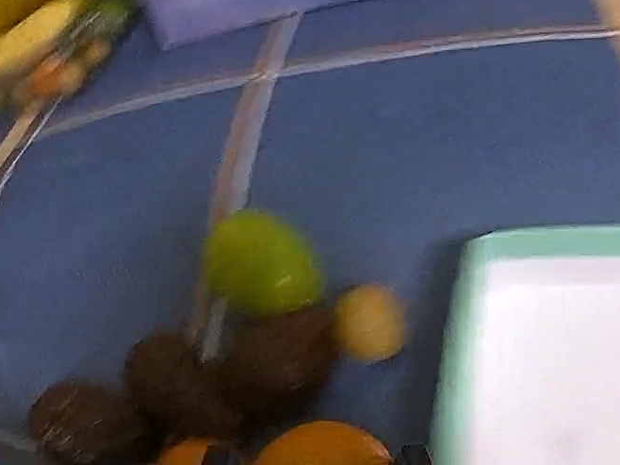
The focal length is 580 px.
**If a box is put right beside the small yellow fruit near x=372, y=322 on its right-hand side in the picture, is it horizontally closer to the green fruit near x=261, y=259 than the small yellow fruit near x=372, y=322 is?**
no

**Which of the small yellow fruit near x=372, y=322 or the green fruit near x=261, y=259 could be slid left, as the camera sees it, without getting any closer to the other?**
the green fruit

